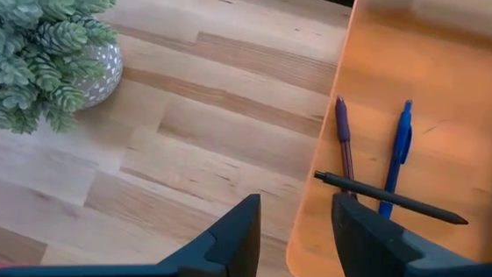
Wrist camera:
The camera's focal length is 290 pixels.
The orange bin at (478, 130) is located 254mm from the end effector's fingertips.
